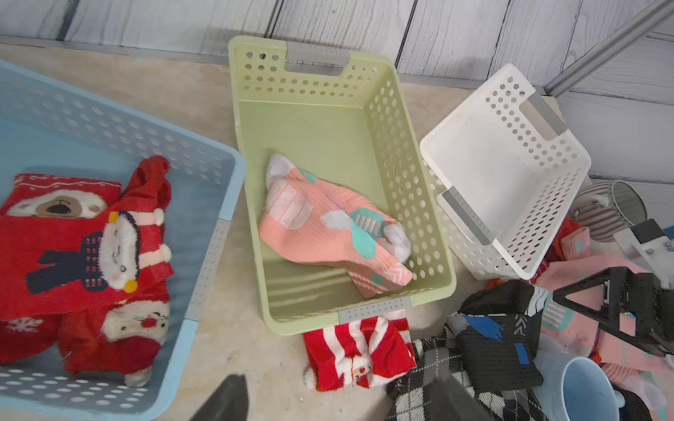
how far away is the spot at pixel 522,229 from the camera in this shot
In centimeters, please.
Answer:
roughly 47.2 cm
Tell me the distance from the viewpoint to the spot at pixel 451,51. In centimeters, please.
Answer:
roughly 53.8 cm
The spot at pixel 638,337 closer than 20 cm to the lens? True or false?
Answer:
false
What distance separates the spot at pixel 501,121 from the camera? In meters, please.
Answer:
roughly 0.546 m
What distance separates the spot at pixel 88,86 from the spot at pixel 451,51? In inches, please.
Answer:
roughly 21.1 in
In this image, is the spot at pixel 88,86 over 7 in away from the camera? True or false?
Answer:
true
